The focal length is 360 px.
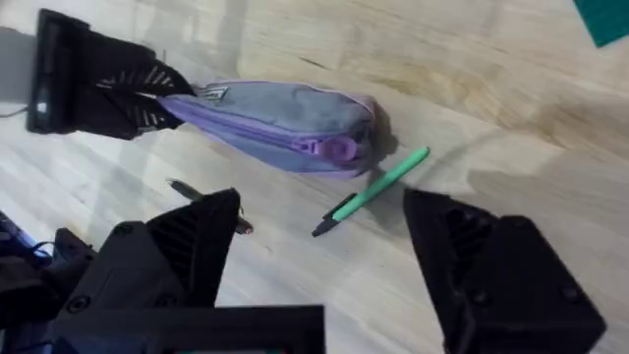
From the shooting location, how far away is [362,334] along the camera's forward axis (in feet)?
1.209

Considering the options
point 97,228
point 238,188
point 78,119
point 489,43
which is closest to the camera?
point 489,43

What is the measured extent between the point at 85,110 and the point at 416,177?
0.993ft

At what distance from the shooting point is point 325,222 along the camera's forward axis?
36.9 centimetres

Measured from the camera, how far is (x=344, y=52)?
353 mm

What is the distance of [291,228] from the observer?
0.398 meters

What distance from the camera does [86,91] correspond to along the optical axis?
1.037 ft

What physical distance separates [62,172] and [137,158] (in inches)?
7.50

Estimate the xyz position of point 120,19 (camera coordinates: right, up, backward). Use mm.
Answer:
(-276, 212, -498)

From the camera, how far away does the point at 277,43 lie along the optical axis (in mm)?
387

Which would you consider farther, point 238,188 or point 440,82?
point 238,188

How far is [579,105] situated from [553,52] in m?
0.045

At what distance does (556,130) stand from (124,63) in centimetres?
36.7

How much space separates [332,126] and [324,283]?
0.187m

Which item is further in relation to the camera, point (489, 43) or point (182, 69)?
point (182, 69)

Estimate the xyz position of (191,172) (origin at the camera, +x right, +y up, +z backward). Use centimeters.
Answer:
(-16.4, -0.1, -46.1)

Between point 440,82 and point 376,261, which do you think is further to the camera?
point 376,261

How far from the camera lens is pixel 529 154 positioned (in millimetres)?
288

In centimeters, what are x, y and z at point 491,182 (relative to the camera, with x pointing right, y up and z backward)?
(14.5, -0.9, -30.2)

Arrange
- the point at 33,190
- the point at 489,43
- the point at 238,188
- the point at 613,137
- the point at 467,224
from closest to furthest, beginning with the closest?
the point at 467,224 → the point at 613,137 → the point at 489,43 → the point at 238,188 → the point at 33,190

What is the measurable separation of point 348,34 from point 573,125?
207 mm

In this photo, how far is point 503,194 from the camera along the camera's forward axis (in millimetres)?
298

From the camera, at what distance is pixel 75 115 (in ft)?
1.044
